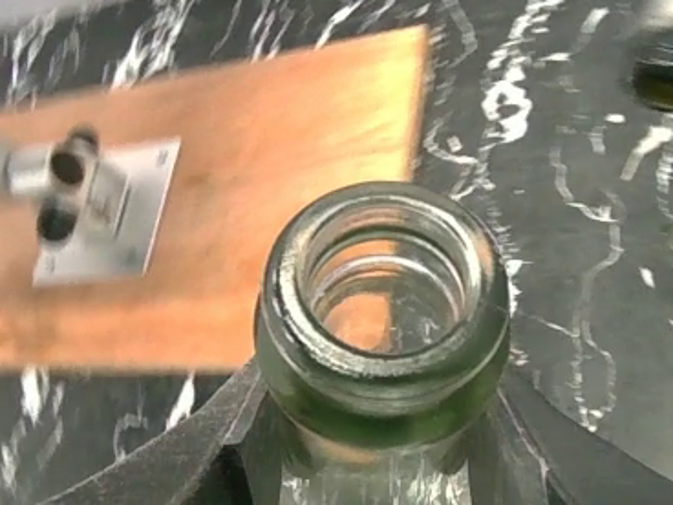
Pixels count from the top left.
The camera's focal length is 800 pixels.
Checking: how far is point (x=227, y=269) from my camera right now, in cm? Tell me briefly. The z-distance from the camera to point (x=227, y=269) is 47.9 cm.
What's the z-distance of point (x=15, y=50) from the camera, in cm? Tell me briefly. In camera coordinates, point (x=15, y=50) has a depth of 74.1 cm.
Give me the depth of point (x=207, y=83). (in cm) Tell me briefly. Point (x=207, y=83) sits 56.8 cm from the camera.
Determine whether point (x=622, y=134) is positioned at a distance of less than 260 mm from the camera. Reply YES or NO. NO
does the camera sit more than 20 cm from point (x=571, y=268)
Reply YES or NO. YES
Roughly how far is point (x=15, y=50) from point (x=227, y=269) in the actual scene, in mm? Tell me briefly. Measured in 3D, the distance from point (x=15, y=50) to point (x=227, y=269) is 396 mm.
